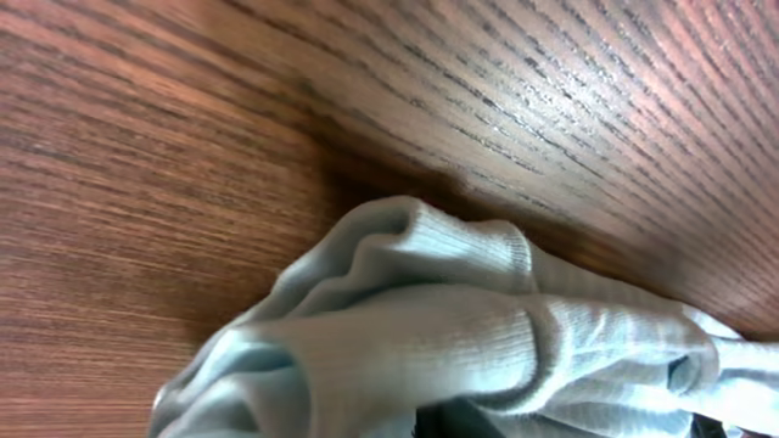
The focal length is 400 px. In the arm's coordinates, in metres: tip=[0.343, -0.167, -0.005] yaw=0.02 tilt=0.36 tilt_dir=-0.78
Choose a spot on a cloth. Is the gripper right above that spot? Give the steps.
Cloth: pixel (426, 314)
Going straight down, the gripper lands at: (378, 331)
Gap right in the image ≈ 0.005 m
Gap up in the image ≈ 0.031 m
Image right, in the arm's axes = (cos(yaw), sin(yaw)) = (cos(0.02), sin(0.02)) = (1.000, 0.020)
Image up, in the arm's axes = (-sin(yaw), cos(yaw)) = (-0.020, 1.000)
Move = gap right × image right + gap up × image up = 0.005 × (1.000, 0.020) + 0.031 × (-0.020, 1.000) = (0.004, 0.031) m
Target = tip + move = (0.343, -0.167) + (0.004, 0.031) = (0.347, -0.136) m
Distance to move = √(0.004² + 0.031²) = 0.031 m
Lined up (within 0.02 m)? 0.031 ≥ 0.02, so no
